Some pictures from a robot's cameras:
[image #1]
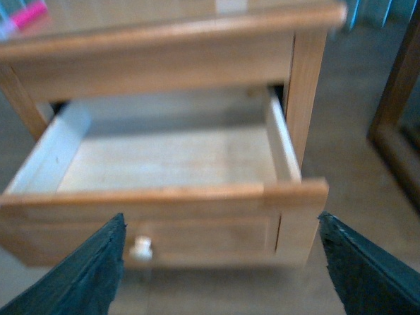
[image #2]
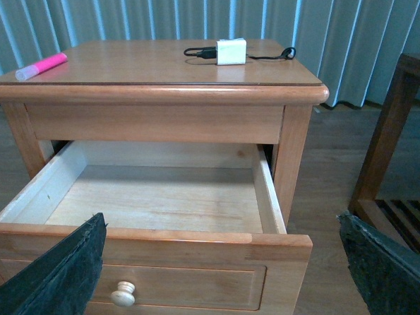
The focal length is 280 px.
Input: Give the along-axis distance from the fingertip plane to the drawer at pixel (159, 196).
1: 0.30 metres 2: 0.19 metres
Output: 1
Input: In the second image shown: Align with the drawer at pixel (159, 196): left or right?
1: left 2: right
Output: 1
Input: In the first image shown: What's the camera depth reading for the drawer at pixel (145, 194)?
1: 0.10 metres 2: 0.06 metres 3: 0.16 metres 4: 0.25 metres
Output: 4
